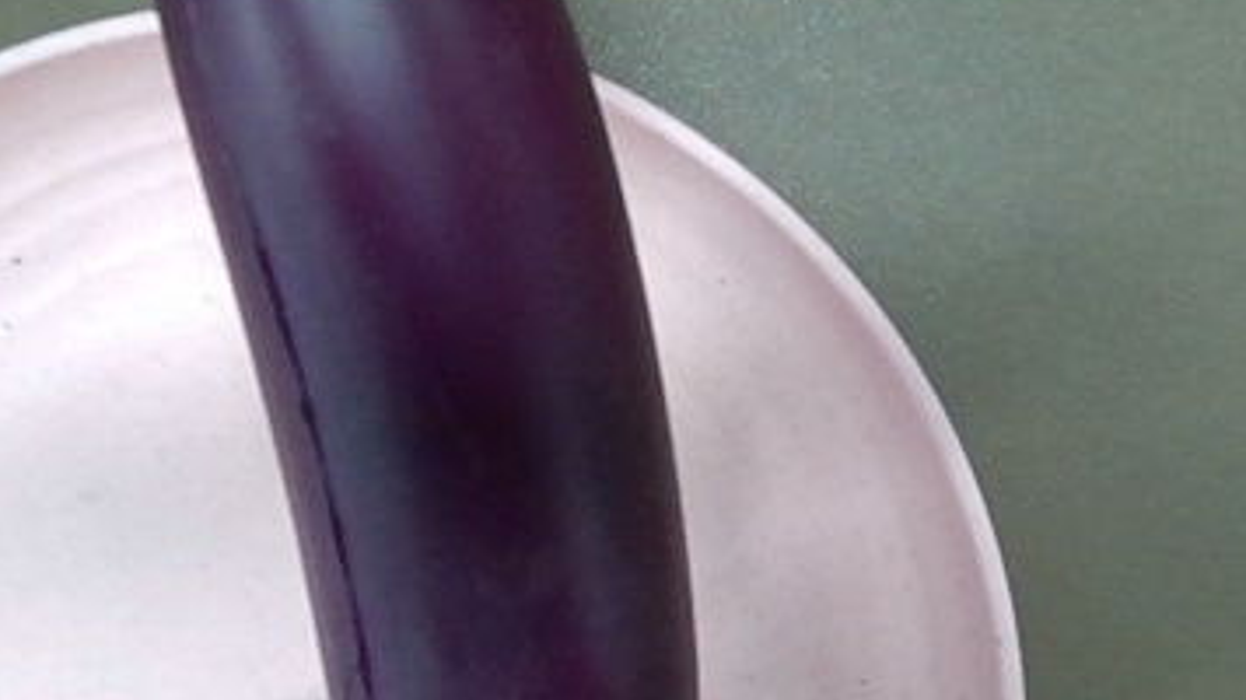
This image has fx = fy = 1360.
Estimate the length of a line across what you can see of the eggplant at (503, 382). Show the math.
Physical size ~ 3.5 cm
Opposite edges: (273, 429), (653, 353)
Size in the image = sqrt((653 - 273)**2 + (429 - 353)**2) = 388 px
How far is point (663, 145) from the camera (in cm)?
17.4
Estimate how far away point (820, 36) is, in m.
0.203
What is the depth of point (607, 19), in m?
0.203
